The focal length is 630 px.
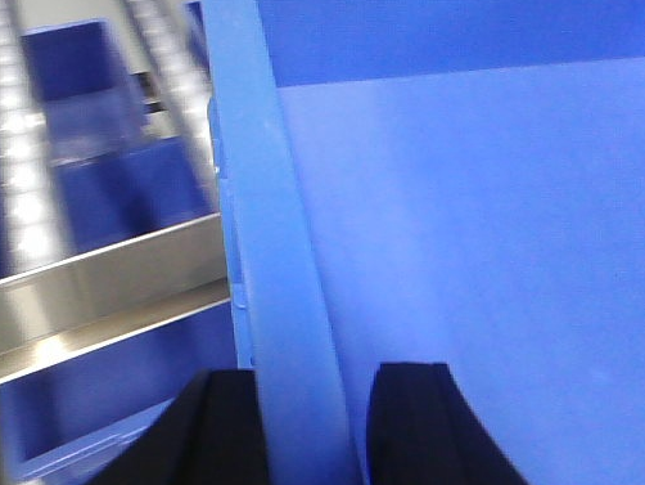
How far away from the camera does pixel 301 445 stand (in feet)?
0.356

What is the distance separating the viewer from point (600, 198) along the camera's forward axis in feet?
1.142

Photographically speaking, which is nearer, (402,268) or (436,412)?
(436,412)

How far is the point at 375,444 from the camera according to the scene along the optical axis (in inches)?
3.77

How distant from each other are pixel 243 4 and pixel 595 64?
0.293 metres

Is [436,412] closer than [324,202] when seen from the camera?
Yes

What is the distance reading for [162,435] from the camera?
0.288 feet

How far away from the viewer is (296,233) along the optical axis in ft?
0.465

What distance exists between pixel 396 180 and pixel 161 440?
0.884ft

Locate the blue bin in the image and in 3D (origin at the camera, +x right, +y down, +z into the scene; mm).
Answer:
(492, 264), at (87, 11, 322)

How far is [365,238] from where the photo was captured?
0.324 m

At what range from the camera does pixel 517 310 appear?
309mm

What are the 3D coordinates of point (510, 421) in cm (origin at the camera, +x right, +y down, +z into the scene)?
(8.3, 7.9, 28.2)

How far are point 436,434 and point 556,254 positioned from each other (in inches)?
10.34

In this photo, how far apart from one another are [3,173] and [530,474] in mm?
414

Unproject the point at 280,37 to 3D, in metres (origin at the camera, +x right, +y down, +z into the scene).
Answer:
(-0.023, -0.111, 0.334)

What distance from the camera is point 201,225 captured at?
0.432 meters
